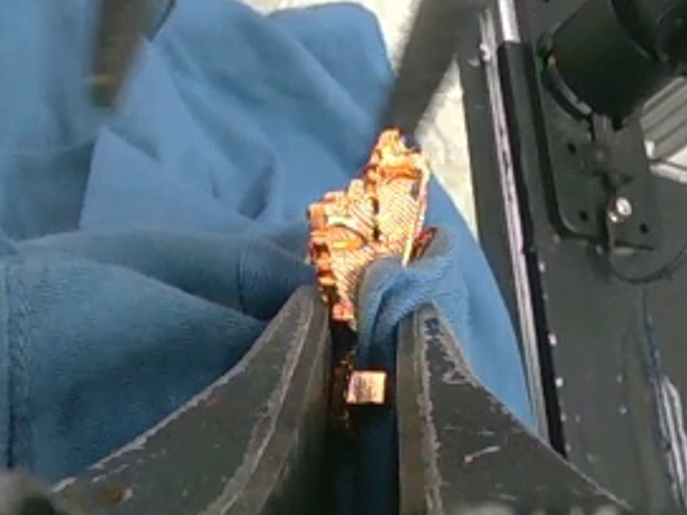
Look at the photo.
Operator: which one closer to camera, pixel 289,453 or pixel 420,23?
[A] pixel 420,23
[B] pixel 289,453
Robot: B
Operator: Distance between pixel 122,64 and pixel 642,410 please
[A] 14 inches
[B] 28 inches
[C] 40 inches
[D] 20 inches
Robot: A
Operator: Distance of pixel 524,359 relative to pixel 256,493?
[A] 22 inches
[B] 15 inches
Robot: B
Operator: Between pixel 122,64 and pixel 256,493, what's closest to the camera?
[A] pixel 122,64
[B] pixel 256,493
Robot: B
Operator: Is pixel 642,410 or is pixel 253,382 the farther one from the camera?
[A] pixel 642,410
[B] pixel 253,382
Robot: A
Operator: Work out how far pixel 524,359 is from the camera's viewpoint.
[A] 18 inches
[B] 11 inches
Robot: A
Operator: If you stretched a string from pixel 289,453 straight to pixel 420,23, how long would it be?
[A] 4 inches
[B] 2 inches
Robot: A
